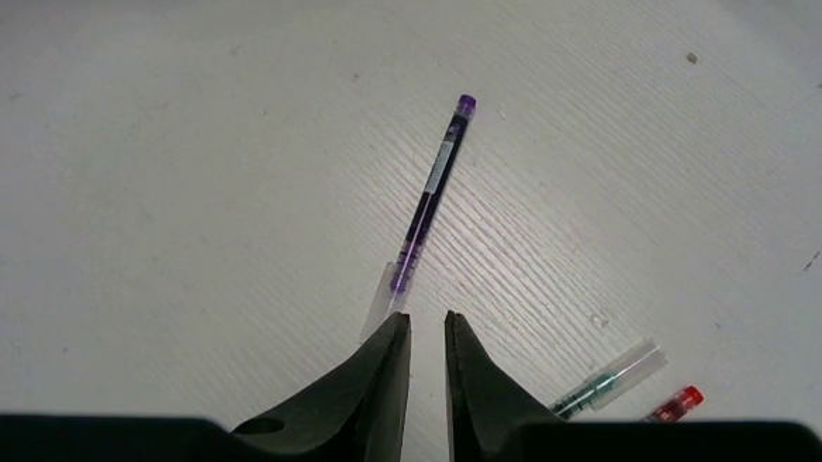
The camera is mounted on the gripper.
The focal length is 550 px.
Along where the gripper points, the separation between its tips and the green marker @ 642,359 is 0.057m.
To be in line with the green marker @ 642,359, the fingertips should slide 0.102m to the right.
